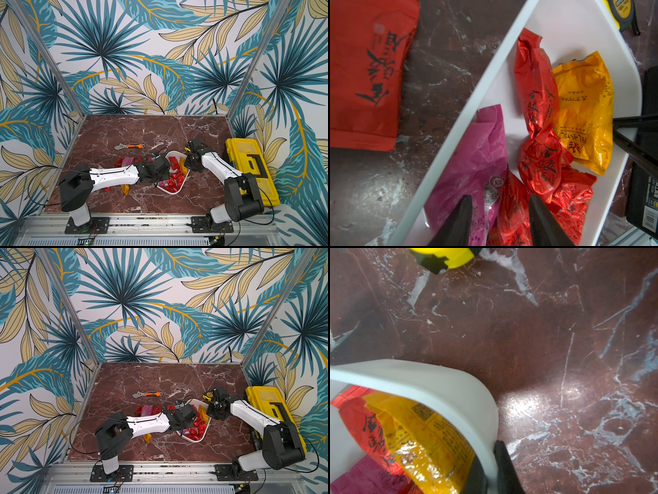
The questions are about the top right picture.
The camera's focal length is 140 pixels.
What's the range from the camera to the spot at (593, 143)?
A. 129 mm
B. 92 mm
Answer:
A
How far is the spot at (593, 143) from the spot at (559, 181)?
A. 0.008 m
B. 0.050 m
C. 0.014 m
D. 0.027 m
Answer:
B
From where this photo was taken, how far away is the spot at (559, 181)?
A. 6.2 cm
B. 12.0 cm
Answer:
B
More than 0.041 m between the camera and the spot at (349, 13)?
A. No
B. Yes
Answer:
B
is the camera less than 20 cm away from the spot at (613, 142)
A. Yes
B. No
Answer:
A
